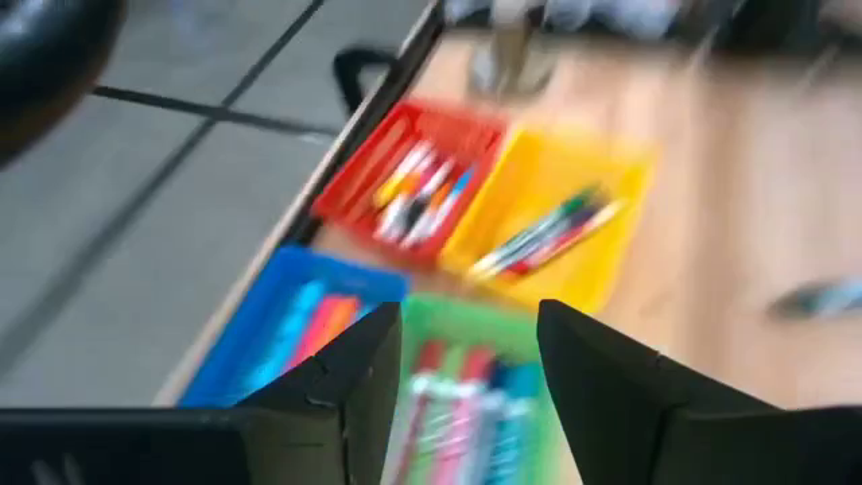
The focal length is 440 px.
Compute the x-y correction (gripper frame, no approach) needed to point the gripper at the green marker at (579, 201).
Right 4.5 inches, down 1.4 inches.
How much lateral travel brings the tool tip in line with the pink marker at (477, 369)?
Right 0.8 inches.
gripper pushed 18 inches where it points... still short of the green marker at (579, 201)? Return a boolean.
False
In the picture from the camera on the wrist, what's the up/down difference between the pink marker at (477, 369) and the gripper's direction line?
Down 5.1 inches.
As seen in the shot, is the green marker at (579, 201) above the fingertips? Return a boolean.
True.
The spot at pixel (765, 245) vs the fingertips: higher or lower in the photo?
Higher.
